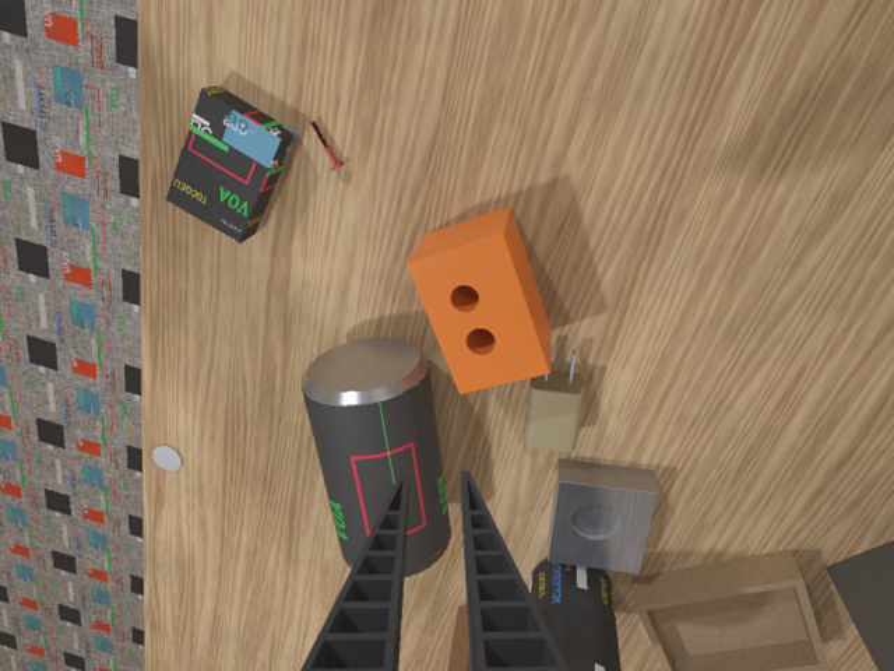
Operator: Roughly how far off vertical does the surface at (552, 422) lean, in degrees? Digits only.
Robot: 90
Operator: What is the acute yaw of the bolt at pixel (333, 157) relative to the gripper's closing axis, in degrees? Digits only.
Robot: 62
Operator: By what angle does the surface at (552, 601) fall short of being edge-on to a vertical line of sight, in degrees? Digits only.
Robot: 0
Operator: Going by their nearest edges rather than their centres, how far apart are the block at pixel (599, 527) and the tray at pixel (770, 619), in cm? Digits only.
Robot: 2
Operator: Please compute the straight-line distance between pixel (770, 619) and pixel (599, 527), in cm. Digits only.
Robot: 13
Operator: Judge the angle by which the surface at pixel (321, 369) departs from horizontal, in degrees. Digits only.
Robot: 90
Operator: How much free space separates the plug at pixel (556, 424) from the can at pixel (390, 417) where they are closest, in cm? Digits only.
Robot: 5
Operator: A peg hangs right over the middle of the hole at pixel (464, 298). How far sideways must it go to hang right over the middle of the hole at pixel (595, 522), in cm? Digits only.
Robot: 16
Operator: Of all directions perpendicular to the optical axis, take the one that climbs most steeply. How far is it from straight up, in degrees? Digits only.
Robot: 62
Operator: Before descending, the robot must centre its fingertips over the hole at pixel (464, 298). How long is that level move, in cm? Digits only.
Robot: 1
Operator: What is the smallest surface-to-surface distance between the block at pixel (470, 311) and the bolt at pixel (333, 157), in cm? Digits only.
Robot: 5
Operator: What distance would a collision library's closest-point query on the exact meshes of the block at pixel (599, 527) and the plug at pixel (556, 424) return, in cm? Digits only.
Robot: 2
